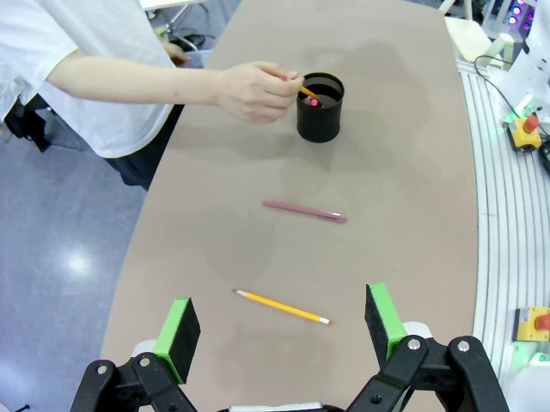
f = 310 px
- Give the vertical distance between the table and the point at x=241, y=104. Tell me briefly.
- The point at x=241, y=104 is 14.9 centimetres above the table.
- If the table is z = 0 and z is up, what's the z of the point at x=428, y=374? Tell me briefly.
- Relative to the table, the height of the point at x=428, y=374 is 37.7 centimetres.
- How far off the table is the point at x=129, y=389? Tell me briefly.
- Relative to the table, the height of the point at x=129, y=389 is 38.3 centimetres.
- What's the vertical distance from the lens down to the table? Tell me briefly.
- The camera is 48.1 centimetres above the table.
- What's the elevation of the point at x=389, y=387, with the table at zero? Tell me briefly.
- Relative to the table, the height of the point at x=389, y=387 is 39.0 centimetres.
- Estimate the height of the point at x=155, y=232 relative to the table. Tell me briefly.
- Relative to the table, the height of the point at x=155, y=232 is 0.0 centimetres.
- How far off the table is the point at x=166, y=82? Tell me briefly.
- The point at x=166, y=82 is 17.3 centimetres above the table.
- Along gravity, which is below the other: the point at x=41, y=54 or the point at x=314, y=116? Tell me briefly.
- The one that's lower is the point at x=314, y=116.
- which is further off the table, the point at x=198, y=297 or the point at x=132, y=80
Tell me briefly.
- Of the point at x=198, y=297 and the point at x=132, y=80, the point at x=132, y=80 is higher.
